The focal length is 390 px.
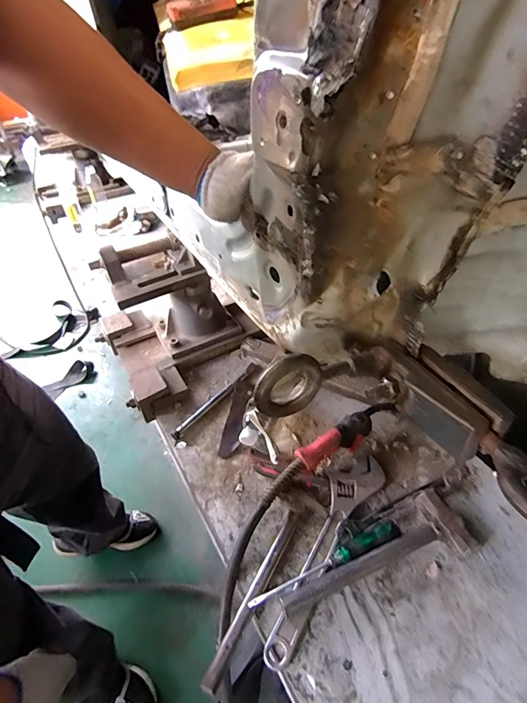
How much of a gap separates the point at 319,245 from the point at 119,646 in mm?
1112

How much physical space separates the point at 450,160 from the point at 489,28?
0.237 ft

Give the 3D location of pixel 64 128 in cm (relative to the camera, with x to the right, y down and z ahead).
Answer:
(-18.7, -20.9, 36.9)

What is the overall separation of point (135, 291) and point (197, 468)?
14.42 inches

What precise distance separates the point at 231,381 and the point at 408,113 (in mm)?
714

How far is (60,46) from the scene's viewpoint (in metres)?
0.34

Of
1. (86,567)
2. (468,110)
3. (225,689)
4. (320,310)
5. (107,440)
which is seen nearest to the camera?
(468,110)

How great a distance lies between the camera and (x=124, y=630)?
3.286ft

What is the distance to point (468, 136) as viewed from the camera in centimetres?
26.3

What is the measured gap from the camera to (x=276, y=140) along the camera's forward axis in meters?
0.29

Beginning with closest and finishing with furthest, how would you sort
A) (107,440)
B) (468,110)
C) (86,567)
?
1. (468,110)
2. (86,567)
3. (107,440)

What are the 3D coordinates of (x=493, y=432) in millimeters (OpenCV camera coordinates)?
(186, 66, 319)

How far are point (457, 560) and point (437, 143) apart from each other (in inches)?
24.43

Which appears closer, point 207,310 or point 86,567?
point 207,310

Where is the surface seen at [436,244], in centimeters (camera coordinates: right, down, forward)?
(14.3, -8.9, 32.6)

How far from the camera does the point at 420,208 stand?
1.048 feet

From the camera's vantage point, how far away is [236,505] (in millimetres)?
704

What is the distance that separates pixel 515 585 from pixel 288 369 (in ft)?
1.83

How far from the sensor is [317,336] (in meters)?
0.46

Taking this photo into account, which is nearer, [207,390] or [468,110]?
[468,110]

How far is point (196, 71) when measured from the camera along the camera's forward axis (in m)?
0.88

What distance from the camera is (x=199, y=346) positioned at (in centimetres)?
95.6

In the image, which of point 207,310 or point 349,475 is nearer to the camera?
point 349,475
